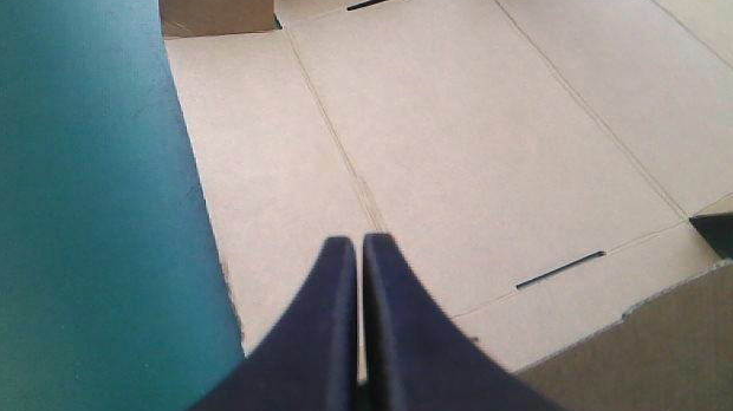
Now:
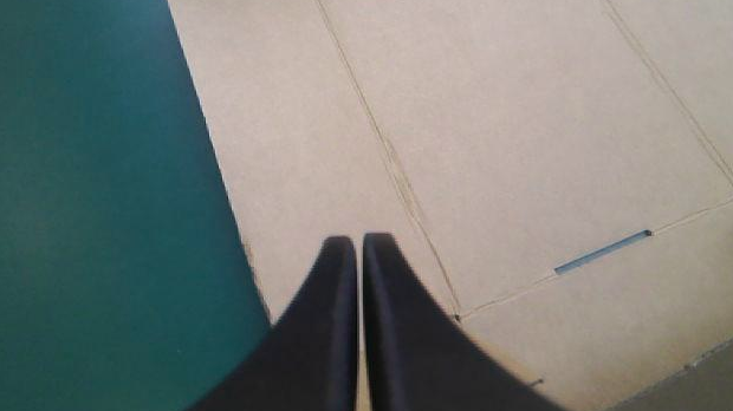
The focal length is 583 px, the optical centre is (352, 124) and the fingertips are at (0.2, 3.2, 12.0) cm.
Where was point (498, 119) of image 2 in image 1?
[461, 160]
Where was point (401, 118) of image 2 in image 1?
[373, 159]
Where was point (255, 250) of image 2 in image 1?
[233, 269]
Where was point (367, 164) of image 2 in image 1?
[341, 197]
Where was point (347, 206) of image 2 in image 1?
[321, 232]
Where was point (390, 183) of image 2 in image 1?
[362, 213]
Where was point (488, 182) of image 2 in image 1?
[453, 212]
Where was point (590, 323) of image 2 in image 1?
[552, 332]
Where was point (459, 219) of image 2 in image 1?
[426, 243]
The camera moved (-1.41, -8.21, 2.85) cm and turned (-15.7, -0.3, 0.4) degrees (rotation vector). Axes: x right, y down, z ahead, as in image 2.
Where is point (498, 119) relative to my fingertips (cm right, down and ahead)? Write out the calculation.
Match in image 1: (461, 160)
Lens distortion: small
Corrected for the turn = (461, 160) rotated by (15.7, 0.3, -0.4) degrees = (466, -3)
Parallax in y = -3 - 119 = -122 px
Pixels from centre = -3 - 124 = -127 px
Depth = (focal length × move down - pixels from centre × move ahead) / parallax = (583 × (-8.21) - (-127) × 2.85) / (-122) = (-4786.43 - (-361.95)) / (-122) = -4424.48 / (-122) = 36.3 cm
Right of the camera = (x - centre x) × depth / focal length = (498 - 352) × 36.3 / 583 = 9.1 cm
Down from the camera = (y - centre y) × depth / focal length = (119 - 124) × 36.3 / 583 = -0.3 cm
Offset = (right, down, depth) - fingertips = (9.1, -0.3, 36.3) - (0.2, 3.2, 12.0) = (8.9, -3.5, 24.3) cm
Between the fingers? no
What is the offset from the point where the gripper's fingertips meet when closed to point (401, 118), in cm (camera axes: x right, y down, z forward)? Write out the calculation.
Match in image 1: (373, 159)
Lens distortion: small
Corrected for the turn = (373, 159) rotated by (15.7, 0.3, -0.4) degrees = (376, -3)
Parallax in y = -3 - 118 = -121 px
Pixels from centre = -3 - 124 = -127 px
Depth = (focal length × move down - pixels from centre × move ahead) / parallax = (583 × (-8.21) - (-127) × 2.85) / (-121) = (-4786.43 - (-361.95)) / (-121) = -4424.48 / (-121) = 36.6 cm
Right of the camera = (x - centre x) × depth / focal length = (401 - 352) × 36.6 / 583 = 3.1 cm
Down from the camera = (y - centre y) × depth / focal length = (118 - 124) × 36.6 / 583 = -0.4 cm
Offset = (right, down, depth) - fingertips = (3.1, -0.4, 36.6) - (0.2, 3.2, 12.0) = (2.9, -3.6, 24.6) cm
Between the fingers? no
